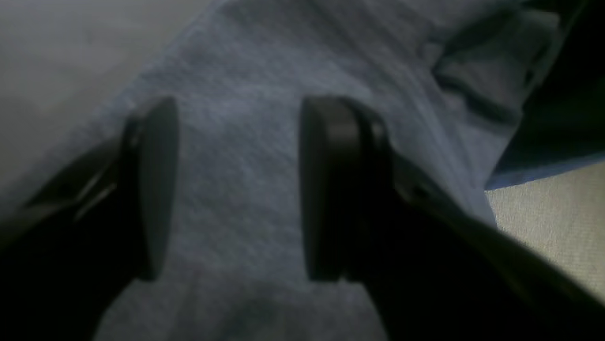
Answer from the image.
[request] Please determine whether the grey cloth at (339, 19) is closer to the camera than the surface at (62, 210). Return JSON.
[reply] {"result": false}
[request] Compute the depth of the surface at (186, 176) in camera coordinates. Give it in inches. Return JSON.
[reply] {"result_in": 7.0}
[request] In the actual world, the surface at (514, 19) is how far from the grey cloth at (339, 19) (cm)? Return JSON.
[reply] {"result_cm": 13.8}
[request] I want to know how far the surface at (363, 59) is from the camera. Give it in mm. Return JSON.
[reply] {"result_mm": 221}
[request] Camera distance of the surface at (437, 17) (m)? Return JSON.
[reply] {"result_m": 0.251}
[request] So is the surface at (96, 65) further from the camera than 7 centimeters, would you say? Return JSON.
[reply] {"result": true}
